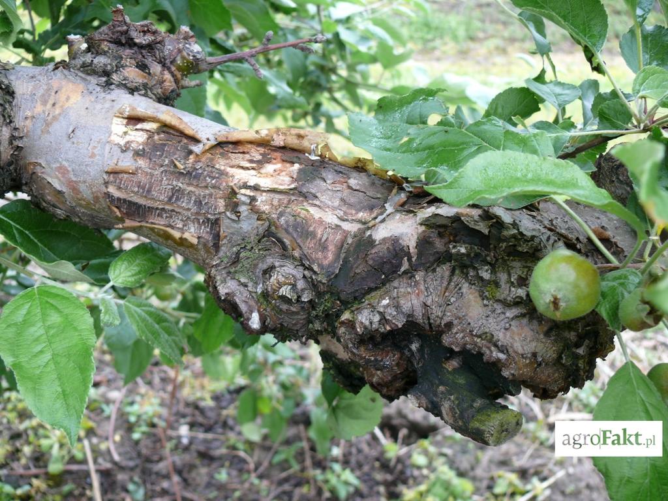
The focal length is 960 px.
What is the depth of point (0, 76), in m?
0.448
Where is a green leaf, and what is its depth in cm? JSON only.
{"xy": [526, 182], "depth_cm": 33.8}
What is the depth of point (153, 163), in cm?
42.9
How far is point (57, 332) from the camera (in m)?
0.414
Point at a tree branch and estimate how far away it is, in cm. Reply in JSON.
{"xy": [259, 50], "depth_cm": 47.5}
